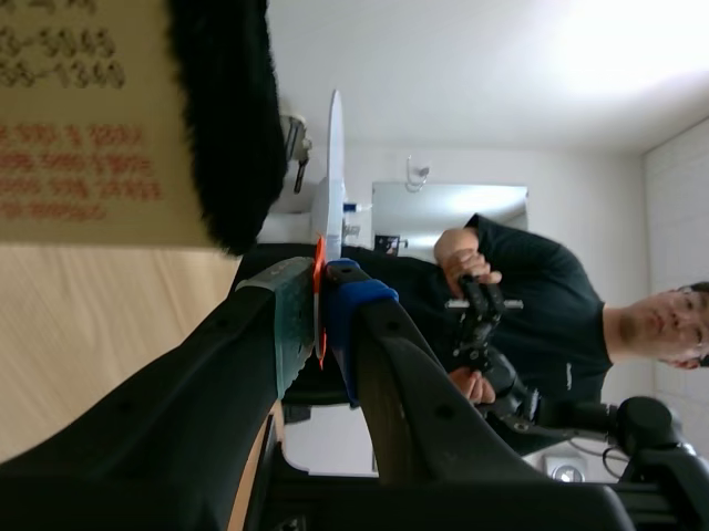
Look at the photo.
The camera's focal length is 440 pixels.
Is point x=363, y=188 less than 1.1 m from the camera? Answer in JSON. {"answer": false}
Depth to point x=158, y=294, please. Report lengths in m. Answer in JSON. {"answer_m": 0.32}
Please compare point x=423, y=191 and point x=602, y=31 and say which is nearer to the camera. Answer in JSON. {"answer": "point x=602, y=31"}
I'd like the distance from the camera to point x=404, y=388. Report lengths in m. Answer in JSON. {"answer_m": 0.07}
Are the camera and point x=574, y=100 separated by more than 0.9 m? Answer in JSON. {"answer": true}
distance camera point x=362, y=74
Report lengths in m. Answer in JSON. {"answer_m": 1.76}
